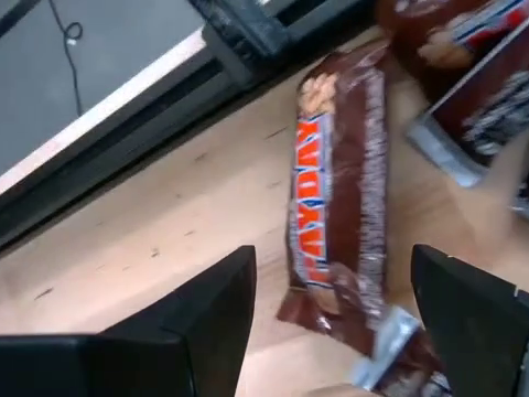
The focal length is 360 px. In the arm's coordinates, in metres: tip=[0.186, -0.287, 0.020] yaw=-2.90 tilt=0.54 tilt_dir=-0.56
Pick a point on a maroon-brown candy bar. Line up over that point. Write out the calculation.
Maroon-brown candy bar: pixel (336, 247)
Spot straight below the gripper: (343, 257)
Error right in the image ≈ -0.002 m
Error up in the image ≈ 0.003 m
Image right, in the arm's axes = (cos(yaw), sin(yaw)) = (cos(-2.90), sin(-2.90)) = (-0.971, -0.239)
Image up, in the arm's axes = (-sin(yaw), cos(yaw)) = (0.239, -0.971)
Move = error right × image right + error up × image up = -0.002 × (-0.971, -0.239) + 0.003 × (0.239, -0.971) = (0.003, -0.002) m
Goal = tip + move = (0.186, -0.287) + (0.003, -0.002) = (0.189, -0.289) m
Distance to move = √(0.003² + (-0.002)²) = 0.004 m
Lined up already (within 0.02 m)? 0.004 < 0.02, so yes
